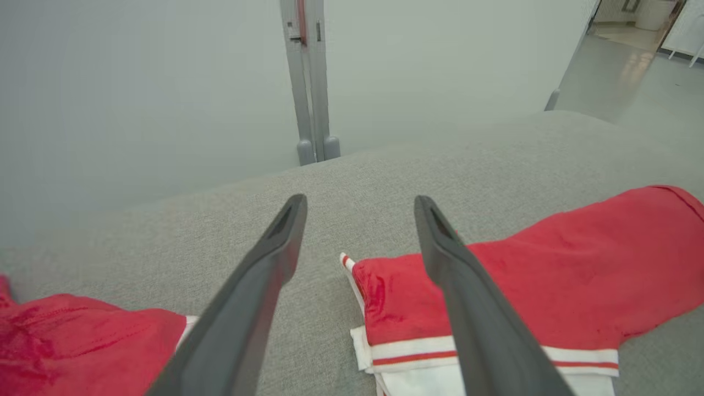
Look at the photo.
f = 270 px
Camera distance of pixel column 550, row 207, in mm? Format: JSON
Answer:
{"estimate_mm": 310}
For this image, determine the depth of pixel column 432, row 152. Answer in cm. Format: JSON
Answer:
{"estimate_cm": 42.0}
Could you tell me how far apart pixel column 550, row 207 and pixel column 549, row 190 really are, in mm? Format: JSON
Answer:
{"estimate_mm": 38}
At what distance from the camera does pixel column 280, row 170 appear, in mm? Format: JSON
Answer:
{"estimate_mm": 723}
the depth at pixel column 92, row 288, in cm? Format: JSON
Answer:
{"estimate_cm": 23.8}
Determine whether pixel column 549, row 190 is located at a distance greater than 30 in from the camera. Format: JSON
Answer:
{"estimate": false}
